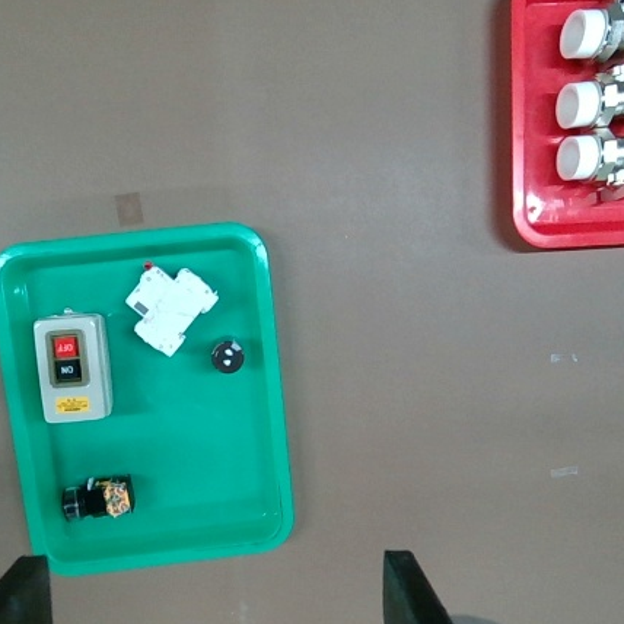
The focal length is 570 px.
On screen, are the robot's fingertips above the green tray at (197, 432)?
No.
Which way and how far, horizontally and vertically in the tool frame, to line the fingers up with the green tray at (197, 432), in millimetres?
The in-plane displacement from the gripper axis to the green tray at (197, 432) amounts to 50 mm to the left and 59 mm down.
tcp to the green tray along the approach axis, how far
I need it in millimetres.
The approach depth from the fingertips to the green tray is about 417 mm.
